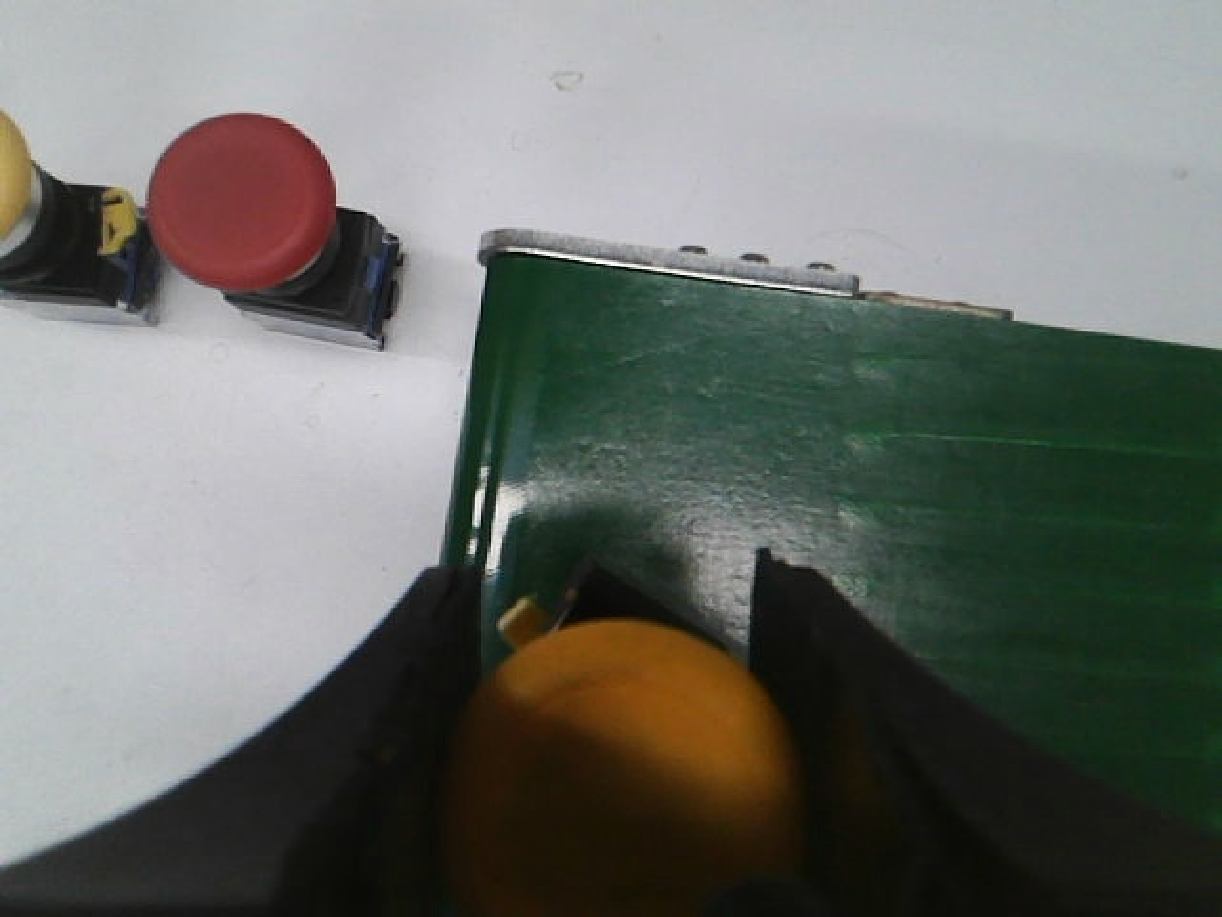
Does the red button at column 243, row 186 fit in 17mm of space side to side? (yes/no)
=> No.
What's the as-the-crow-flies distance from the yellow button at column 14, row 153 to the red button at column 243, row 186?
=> 49mm.
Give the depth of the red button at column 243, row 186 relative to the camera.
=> 193mm.
